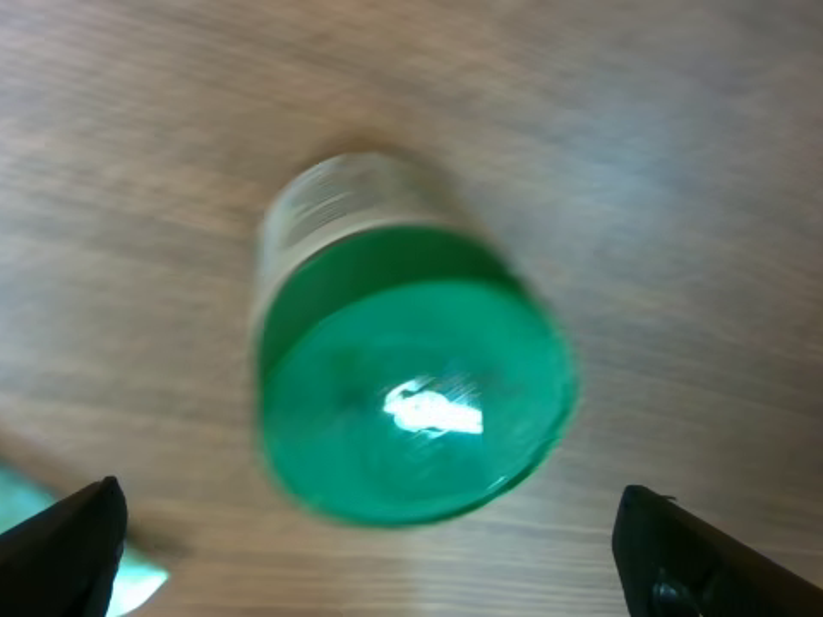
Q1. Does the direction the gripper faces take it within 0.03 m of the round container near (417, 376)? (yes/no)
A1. yes

